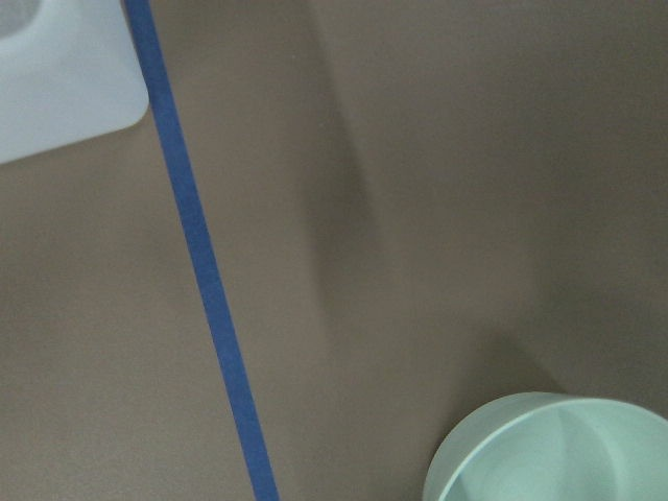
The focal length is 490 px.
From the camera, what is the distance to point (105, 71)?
14.9cm

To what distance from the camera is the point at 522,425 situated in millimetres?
217

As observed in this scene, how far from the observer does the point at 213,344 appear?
0.21m

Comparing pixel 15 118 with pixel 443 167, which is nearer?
pixel 15 118

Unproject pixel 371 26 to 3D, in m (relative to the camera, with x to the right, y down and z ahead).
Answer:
(0.016, -0.098, 0.211)

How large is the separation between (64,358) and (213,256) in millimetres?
75

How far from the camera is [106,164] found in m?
0.20

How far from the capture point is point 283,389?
0.685ft

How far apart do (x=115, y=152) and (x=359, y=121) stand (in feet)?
0.34

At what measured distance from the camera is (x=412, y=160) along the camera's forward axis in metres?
0.21

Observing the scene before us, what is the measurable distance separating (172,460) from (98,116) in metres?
0.14

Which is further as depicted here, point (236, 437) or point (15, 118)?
point (236, 437)

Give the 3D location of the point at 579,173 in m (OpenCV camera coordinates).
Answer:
(0.110, -0.036, 0.218)

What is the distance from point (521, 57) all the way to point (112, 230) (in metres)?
0.19

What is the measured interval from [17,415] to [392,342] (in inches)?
6.31

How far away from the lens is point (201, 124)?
0.20 metres

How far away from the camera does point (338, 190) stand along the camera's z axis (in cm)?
21.0

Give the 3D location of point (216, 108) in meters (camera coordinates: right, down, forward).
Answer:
(-0.050, -0.062, 0.206)

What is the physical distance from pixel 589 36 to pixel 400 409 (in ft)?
0.62

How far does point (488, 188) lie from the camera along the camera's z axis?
215 millimetres

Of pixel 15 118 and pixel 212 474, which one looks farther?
pixel 212 474
